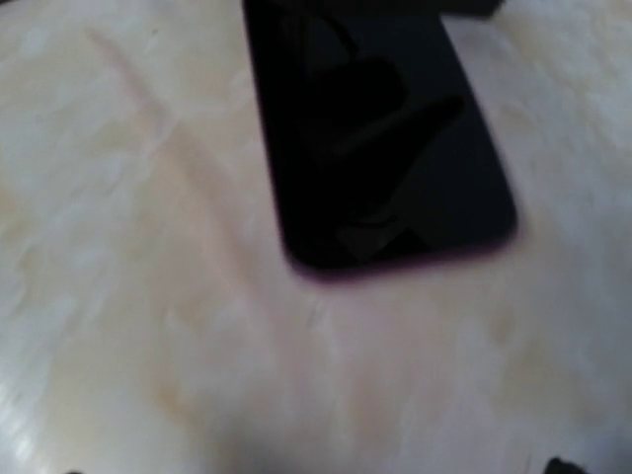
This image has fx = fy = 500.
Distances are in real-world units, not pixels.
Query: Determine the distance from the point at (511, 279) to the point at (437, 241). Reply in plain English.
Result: Looks like 2.5 cm.
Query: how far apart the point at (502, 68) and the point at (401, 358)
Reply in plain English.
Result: Around 11.2 cm, point to point.
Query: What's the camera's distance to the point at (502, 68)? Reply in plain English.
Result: Maybe 17.4 cm.
